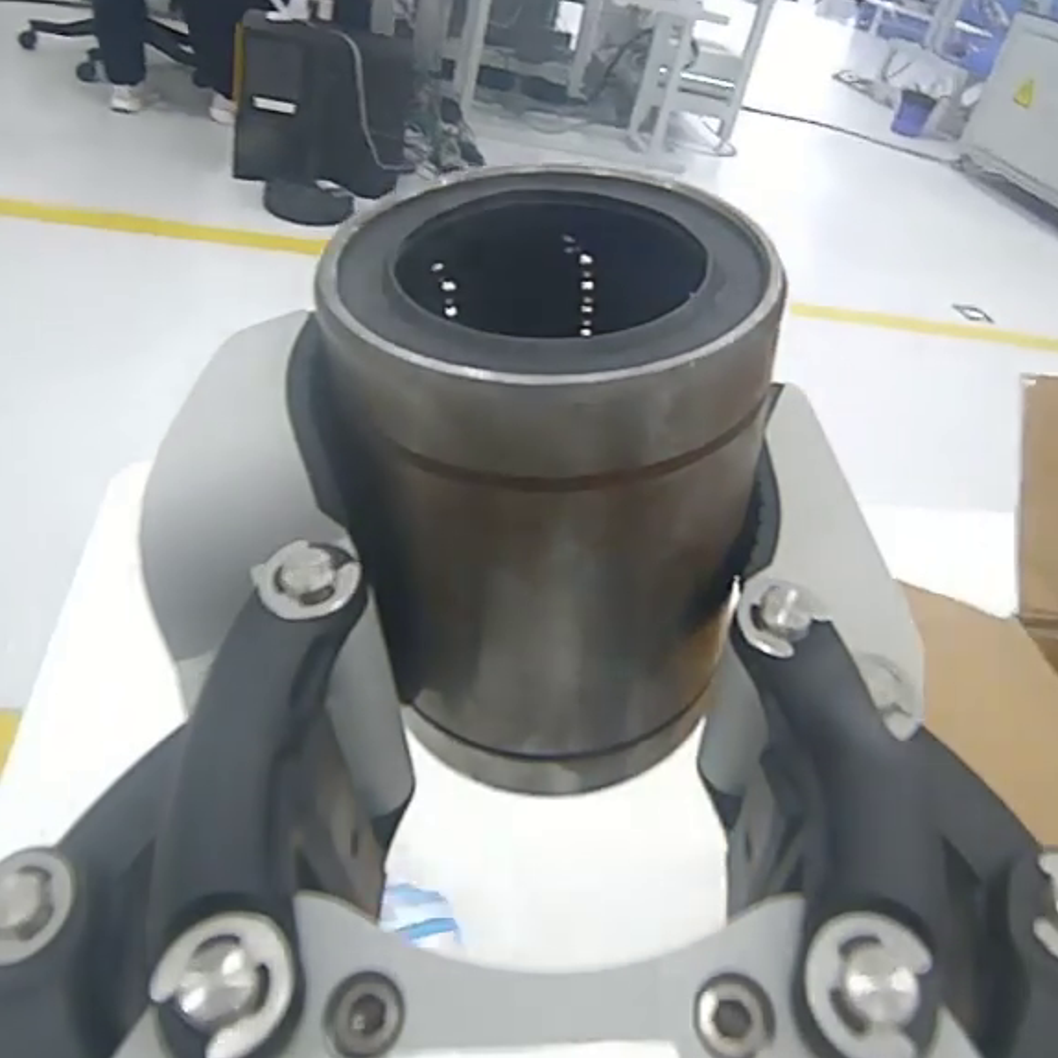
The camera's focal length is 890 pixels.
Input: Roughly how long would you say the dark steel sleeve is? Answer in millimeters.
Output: 80mm.
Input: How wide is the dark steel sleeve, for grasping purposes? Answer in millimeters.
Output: 52mm.
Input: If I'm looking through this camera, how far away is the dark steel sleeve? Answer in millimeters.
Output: 88mm.
